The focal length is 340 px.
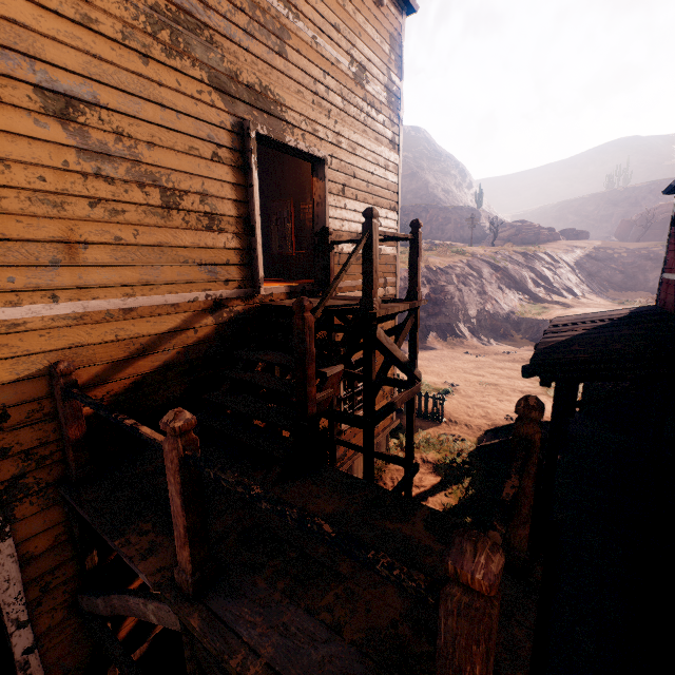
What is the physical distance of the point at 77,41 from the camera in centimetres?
306

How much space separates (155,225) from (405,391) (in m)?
3.98

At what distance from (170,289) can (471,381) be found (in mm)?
14473

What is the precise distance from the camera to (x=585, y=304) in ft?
87.5

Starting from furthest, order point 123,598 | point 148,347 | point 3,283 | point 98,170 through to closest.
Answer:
point 148,347 → point 98,170 → point 3,283 → point 123,598

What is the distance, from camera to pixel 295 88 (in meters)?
5.29

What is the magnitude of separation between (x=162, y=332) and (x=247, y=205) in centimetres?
213

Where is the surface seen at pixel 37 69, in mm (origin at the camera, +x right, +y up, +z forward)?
(-2556, 2287, 2875)

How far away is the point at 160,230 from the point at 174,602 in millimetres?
3512

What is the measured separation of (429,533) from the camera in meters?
2.56

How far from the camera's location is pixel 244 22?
442cm

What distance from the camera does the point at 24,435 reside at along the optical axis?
3.06m

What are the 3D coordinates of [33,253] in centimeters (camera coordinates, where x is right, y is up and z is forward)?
(-269, 74, 298)

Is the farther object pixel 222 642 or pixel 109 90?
pixel 109 90

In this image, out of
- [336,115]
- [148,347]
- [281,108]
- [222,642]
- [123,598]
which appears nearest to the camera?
[222,642]

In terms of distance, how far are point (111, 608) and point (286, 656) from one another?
1.98m

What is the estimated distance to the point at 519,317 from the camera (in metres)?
25.0

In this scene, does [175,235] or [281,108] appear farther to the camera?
[281,108]

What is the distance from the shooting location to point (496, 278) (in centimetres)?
2778

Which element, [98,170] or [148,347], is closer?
[98,170]

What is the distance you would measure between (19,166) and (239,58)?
10.1 ft

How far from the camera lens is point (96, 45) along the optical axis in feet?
10.4

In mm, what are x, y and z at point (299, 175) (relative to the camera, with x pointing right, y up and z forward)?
(-1150, 4834, 10078)
